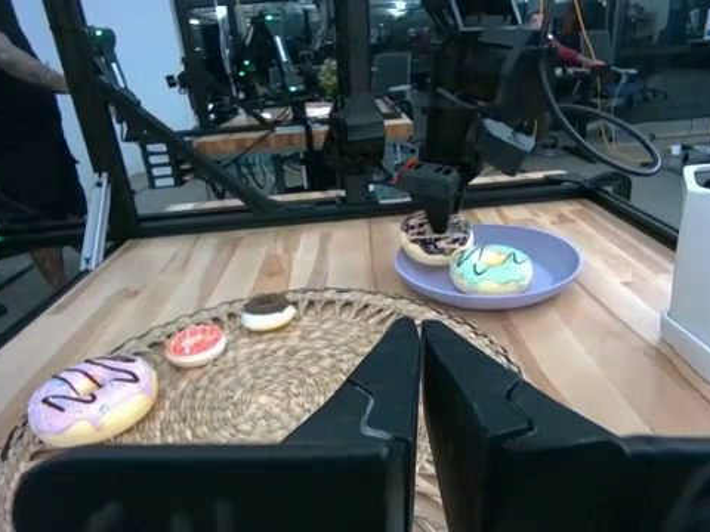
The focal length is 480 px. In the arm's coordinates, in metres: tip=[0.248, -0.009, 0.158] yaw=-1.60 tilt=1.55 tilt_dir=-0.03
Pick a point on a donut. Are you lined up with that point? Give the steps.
Donut: pixel (92, 401)
Going straight down, the gripper lands: below the picture
Offset right in the picture ≈ -0.222 m
Offset up in the picture ≈ 0.172 m
Picture right, in the arm's axes = (cos(yaw), sin(yaw)) = (cos(-1.60), sin(-1.60)) = (-0.029, -1.000)
Picture up, in the arm's axes = (-sin(yaw), cos(yaw)) = (1.000, -0.029)
Move = offset right × picture right + offset up × picture up = -0.222 × (-0.029, -1.000) + 0.172 × (1.000, -0.029) = (0.178, 0.217) m
Target = tip + move = (0.248, -0.009) + (0.178, 0.217) = (0.426, 0.208) m
Length of the move = √(0.178² + 0.217²) = 0.281 m
Lined up (within 0.02 m)? 0.281 ≥ 0.02, so no
